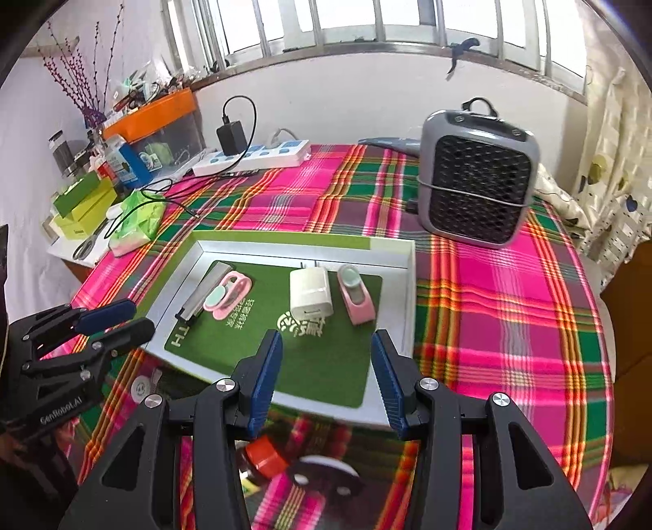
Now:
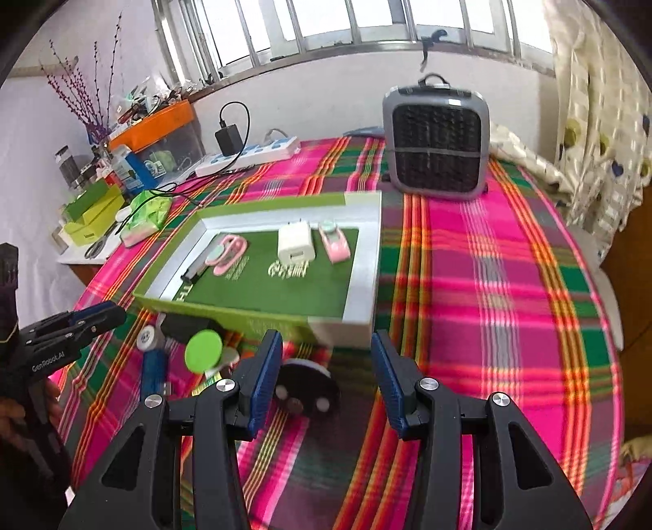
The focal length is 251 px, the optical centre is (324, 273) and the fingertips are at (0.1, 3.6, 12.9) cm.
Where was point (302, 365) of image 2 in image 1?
[324, 464]
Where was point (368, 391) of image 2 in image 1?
[388, 475]
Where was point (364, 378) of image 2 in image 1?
[386, 461]
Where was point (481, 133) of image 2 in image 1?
[529, 181]
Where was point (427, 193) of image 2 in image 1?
[458, 238]
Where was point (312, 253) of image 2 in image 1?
[330, 308]
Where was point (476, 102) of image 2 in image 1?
[530, 146]
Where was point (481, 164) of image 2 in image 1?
[521, 213]
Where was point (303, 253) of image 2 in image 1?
[320, 310]
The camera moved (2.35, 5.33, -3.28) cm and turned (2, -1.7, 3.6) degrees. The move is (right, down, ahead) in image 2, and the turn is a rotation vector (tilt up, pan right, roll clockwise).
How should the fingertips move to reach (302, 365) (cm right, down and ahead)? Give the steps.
In image 1: (324, 464)
Lens distortion: too large to triangulate
Estimated depth ~ 13.3 cm
Right of the camera ~ -1.2 cm
Down from the camera ~ 5.1 cm
From the fingertips = (right, down, depth) - fingertips = (-1.2, 5.1, 13.3) - (0.1, 3.6, 12.9) = (-1.3, 1.5, 0.4) cm
Between the fingers? maybe
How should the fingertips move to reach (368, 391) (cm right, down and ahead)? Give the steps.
In image 1: (388, 475)
Lens distortion: too large to triangulate
Estimated depth ~ 14.5 cm
Right of the camera ~ 2.8 cm
Down from the camera ~ 7.4 cm
From the fingertips = (right, down, depth) - fingertips = (2.8, 7.4, 14.5) - (0.1, 3.6, 12.9) = (2.7, 3.8, 1.6) cm
Between the fingers? no
